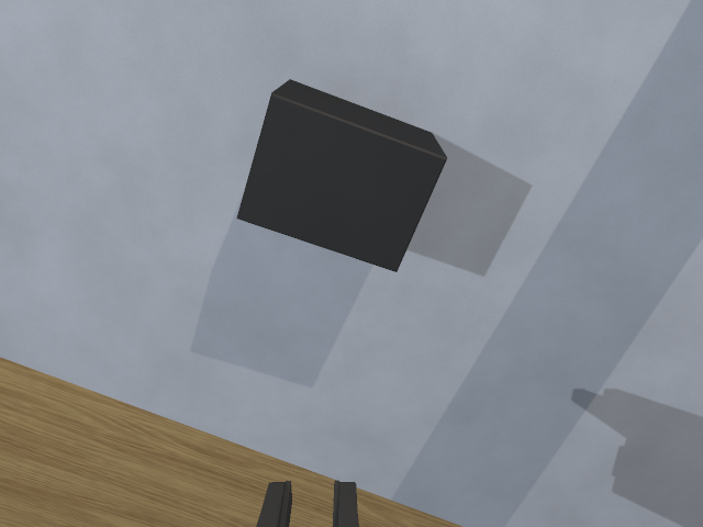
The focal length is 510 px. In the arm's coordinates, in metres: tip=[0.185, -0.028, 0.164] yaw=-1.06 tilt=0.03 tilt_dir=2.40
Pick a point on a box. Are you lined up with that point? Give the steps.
Box: pixel (341, 176)
Where the gripper would land: (338, 263)
Offset right in the picture ≈ 0.004 m
Offset up in the picture ≈ 0.062 m
Picture right, in the arm's axes = (cos(yaw), sin(yaw)) = (cos(-1.06), sin(-1.06)) = (0.489, -0.872)
Picture up, in the arm's axes = (-sin(yaw), cos(yaw)) = (0.872, 0.489)
Move = offset right × picture right + offset up × picture up = 0.004 × (0.489, -0.872) + 0.062 × (0.872, 0.489) = (0.056, 0.027) m
New position = tip + move = (0.185, -0.028) + (0.056, 0.027) = (0.241, -0.001) m
Distance to move = √(0.056² + 0.027²) = 0.062 m
Lined up (within 0.02 m)? 0.062 ≥ 0.02, so no
